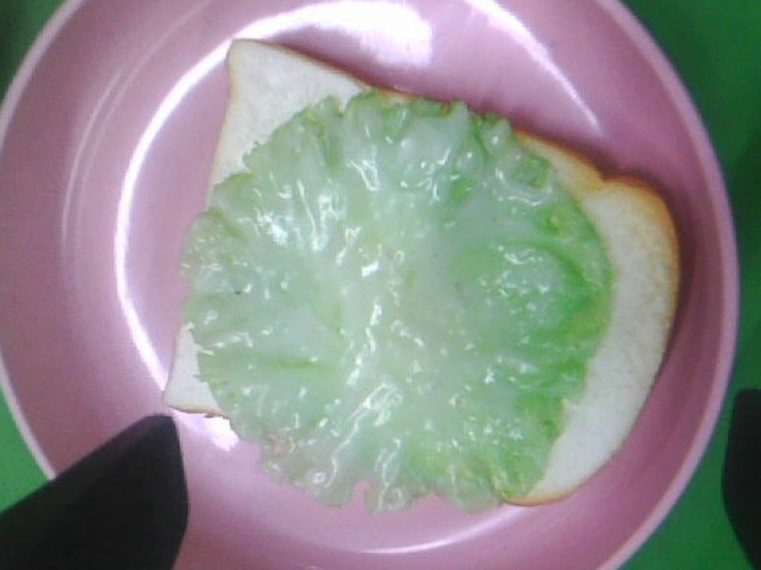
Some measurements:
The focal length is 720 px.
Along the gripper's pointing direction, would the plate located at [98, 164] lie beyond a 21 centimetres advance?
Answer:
No
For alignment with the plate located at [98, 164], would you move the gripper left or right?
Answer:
It's left for the plate located at [98, 164].
